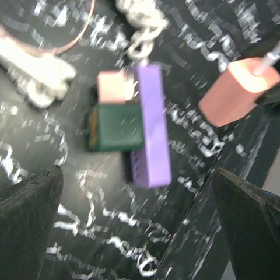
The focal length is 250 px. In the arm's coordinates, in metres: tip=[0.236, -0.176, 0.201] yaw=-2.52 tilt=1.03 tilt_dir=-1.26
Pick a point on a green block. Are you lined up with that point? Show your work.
Green block: pixel (116, 125)
Going straight down, the gripper lands at: (70, 166)
Error right in the picture ≈ 0.040 m
Error up in the picture ≈ 0.047 m
Picture right, in the arm's axes = (cos(yaw), sin(yaw)) = (cos(-2.52), sin(-2.52)) = (-0.813, -0.582)
Picture up, in the arm's axes = (-sin(yaw), cos(yaw)) = (0.582, -0.813)
Move = error right * picture right + error up * picture up = 0.040 * (-0.813, -0.582) + 0.047 * (0.582, -0.813) = (-0.005, -0.061) m
Target = tip + move = (0.236, -0.176) + (-0.005, -0.061) = (0.231, -0.237) m
Distance to move = sqrt((-0.005)^2 + (-0.061)^2) = 0.061 m
Lined up (within 0.02 m)? 0.061 >= 0.02, so no
